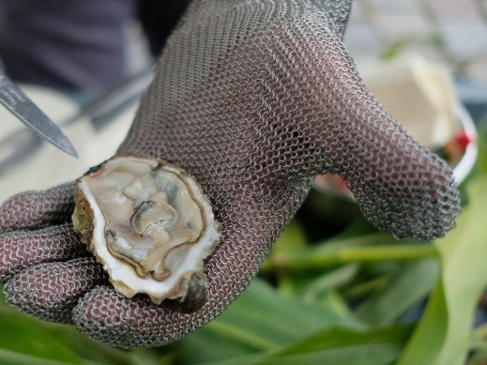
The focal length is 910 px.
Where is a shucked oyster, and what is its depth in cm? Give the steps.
Pixel: (147, 229)
Edges: (98, 167), (204, 300)
Size in pixels = √((204 − 98)² + (300 − 167)²) = 170 px
Physical size ≈ 9.6 cm
Distance = focal length × physical size / size in pixels = 910 × 9.6 / 170 = 51.4 cm
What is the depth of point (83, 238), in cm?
50.4
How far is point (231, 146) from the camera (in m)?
0.53
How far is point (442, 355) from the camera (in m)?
0.60
